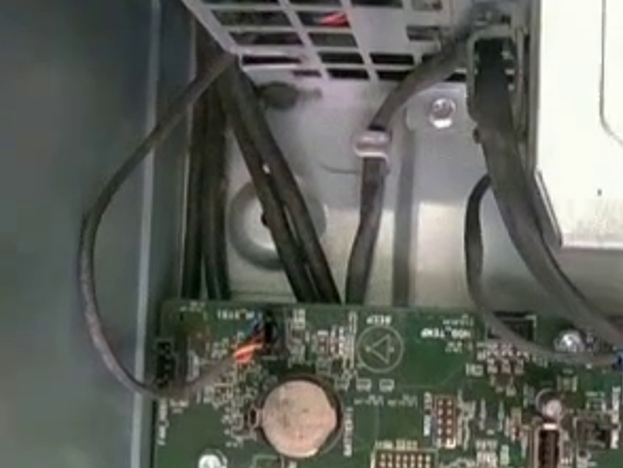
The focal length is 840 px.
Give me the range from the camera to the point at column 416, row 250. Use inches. Roughly 9.4 in from the viewpoint.
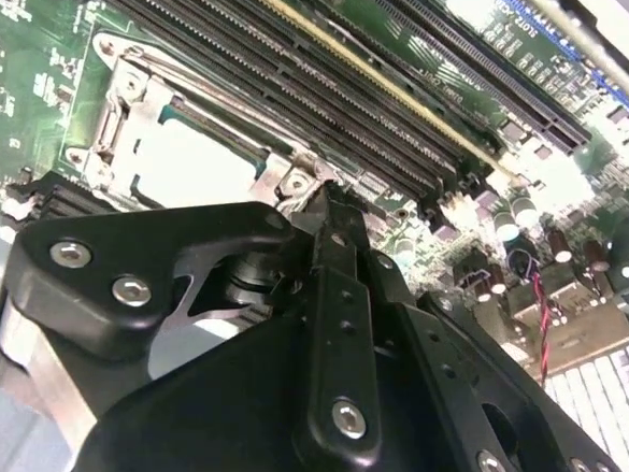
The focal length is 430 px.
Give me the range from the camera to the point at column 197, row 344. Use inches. Roughly 9.1 in from the viewpoint.
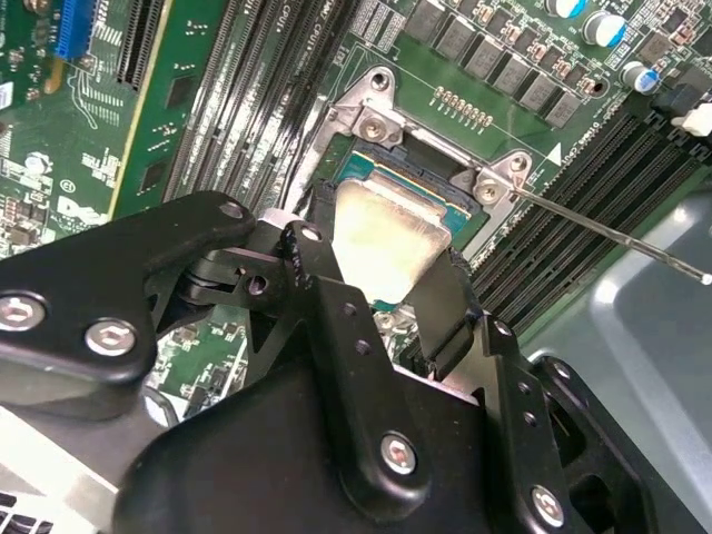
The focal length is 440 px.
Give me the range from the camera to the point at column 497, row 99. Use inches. Roughly 5.5 in from the viewpoint.
